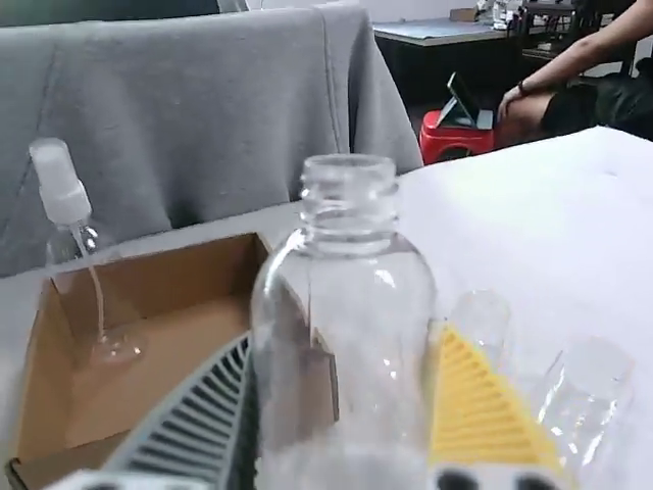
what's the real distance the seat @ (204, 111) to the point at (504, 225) I get 301 millimetres.
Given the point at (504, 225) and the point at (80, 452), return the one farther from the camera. Probably the point at (504, 225).
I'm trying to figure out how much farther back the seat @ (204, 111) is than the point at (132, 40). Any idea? Something like 58 millimetres.
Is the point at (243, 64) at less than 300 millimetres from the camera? Nope
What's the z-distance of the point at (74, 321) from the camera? Roughly 330 millimetres from the viewpoint.
